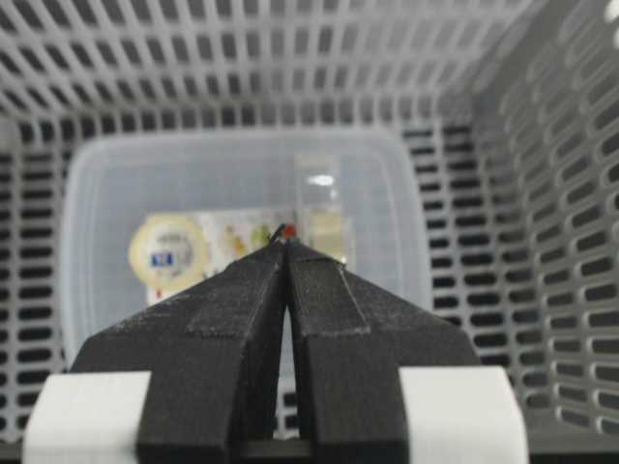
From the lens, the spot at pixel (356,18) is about 35.6 cm away.
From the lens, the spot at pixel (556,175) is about 39.3 cm away.
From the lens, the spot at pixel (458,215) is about 44.4 cm away.
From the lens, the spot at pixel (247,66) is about 39.6 cm away.
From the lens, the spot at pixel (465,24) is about 37.7 cm away.
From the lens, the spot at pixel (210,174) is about 36.5 cm away.
